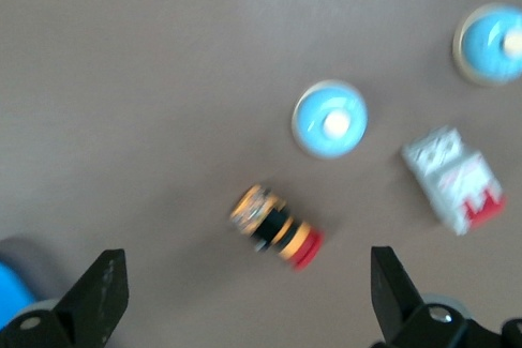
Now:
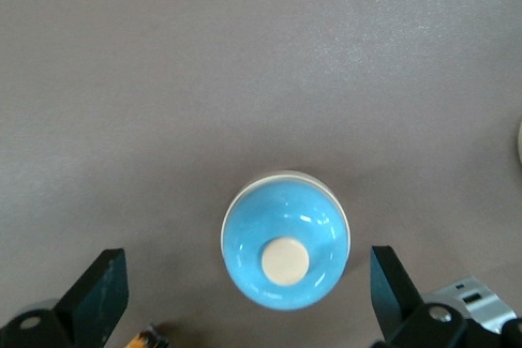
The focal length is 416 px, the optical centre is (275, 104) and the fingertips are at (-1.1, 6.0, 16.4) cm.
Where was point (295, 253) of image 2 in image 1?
[341, 119]
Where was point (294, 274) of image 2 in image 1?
[341, 131]
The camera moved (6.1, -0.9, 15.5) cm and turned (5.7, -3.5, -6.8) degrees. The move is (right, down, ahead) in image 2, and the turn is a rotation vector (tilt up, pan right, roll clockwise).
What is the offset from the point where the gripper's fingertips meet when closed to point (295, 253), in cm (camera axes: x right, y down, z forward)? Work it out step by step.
Match in image 1: (341, 119)
Lens distortion: small
Without the rotation = (341, 119) rotated by (-5.7, 3.5, 6.8) degrees = (363, 171)
Disparity in y = 171 − 253 = -82 px
Pixels from centre = 171 − 104 = 67 px
Depth = (focal length × move down − pixels from centre × move ahead) / disparity = (416 × (-0.9) − 67 × 15.5) / (-82) = (-374.4 − 1038.5) / (-82) = -1412.9 / (-82) = 17.2 cm
Right of the camera = (x − centre x) × depth / focal length = (295 − 275) × 17.2 / 416 = 0.8 cm
Down from the camera = (y − centre y) × depth / focal length = (253 − 104) × 17.2 / 416 = 6.2 cm
From the fingertips = (right, down, depth) − fingertips = (0.8, 6.2, 17.2) − (-1.1, 6.0, 16.4) = (1.9, 0.2, 0.8) cm
Would closing now pinch that exact spot? maybe
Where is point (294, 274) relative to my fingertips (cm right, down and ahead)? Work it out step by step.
Match in image 1: (341, 131)
Lens distortion: small
Without the rotation = (341, 131) rotated by (-5.7, 3.5, 6.8) degrees = (362, 183)
Disparity in y = 183 − 274 = -91 px
Pixels from centre = 183 − 104 = 79 px
Depth = (focal length × move down − pixels from centre × move ahead) / disparity = (416 × (-0.9) − 79 × 15.5) / (-91) = (-374.4 − 1224.5) / (-91) = -1598.9 / (-91) = 17.6 cm
Right of the camera = (x − centre x) × depth / focal length = (294 − 275) × 17.6 / 416 = 0.8 cm
Down from the camera = (y − centre y) × depth / focal length = (274 − 104) × 17.6 / 416 = 7.2 cm
From the fingertips = (right, down, depth) − fingertips = (0.8, 7.2, 17.6) − (-1.1, 6.0, 16.4) = (1.9, 1.2, 1.2) cm
Would closing now pinch that exact spot? maybe
